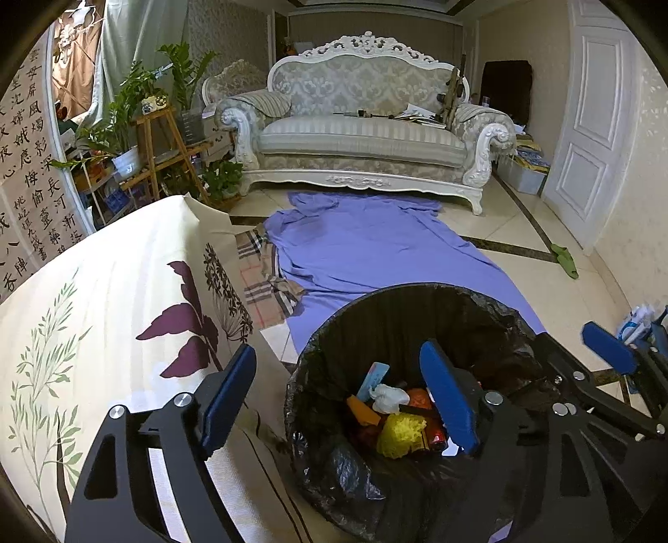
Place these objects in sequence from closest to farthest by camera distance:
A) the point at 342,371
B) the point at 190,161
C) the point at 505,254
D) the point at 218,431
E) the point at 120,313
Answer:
the point at 218,431 → the point at 120,313 → the point at 342,371 → the point at 190,161 → the point at 505,254

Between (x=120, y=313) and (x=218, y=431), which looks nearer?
(x=218, y=431)

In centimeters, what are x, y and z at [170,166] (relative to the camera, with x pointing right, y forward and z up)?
(-89.2, 105.3, 61.2)

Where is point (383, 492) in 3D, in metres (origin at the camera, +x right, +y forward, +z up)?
(0.035, 0.146, -0.164)

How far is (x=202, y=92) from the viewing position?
2043mm

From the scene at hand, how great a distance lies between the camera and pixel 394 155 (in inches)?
51.36

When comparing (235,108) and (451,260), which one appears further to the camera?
(235,108)

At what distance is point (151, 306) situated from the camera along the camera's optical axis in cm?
16.3

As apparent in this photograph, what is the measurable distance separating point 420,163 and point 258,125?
40.23 inches

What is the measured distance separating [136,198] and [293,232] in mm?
1074

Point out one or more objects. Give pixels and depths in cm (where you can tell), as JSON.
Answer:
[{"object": "white sofa", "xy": [359, 138], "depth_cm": 127.4}, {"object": "plaid cloth", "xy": [263, 276], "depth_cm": 107.0}, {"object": "yellow mesh ball", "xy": [399, 435]}, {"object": "black-lined trash bin", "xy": [418, 301], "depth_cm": 27.8}, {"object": "green slipper", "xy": [566, 261]}, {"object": "purple sheet", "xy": [376, 247], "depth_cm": 119.7}]

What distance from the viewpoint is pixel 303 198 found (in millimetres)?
1537

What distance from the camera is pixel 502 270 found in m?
1.086

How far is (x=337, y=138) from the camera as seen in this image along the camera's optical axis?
1.290 m

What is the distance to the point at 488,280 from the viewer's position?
1036mm

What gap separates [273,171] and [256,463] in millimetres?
1642

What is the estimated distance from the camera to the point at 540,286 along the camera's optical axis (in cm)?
102.5

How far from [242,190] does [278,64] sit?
1.252 meters
